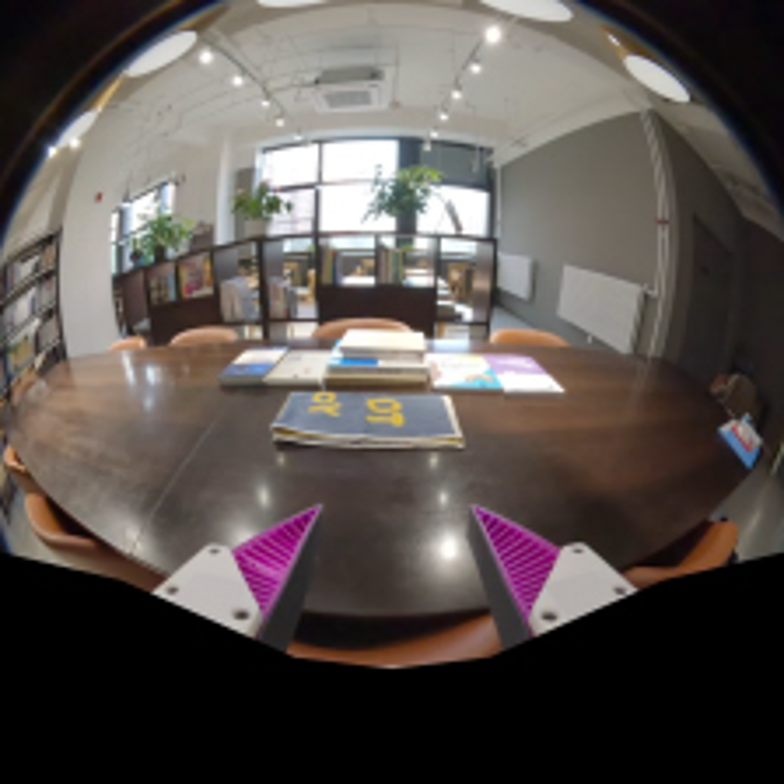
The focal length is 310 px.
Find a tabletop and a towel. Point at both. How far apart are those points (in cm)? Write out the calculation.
Tabletop: pixel (176, 456), depth: about 48.1 cm
Towel: pixel (365, 418), depth: about 60.5 cm
Offset across the image: about 37.9 cm
Depth offset = 60.5 - 48.1 = 12.4 cm
Distance = sqrt(offset across the image^2 + depth offset^2) = sqrt(37.9^2 + 12.4^2) = 39.9 cm
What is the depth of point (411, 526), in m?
0.39
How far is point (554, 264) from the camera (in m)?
3.54
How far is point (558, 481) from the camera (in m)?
0.46
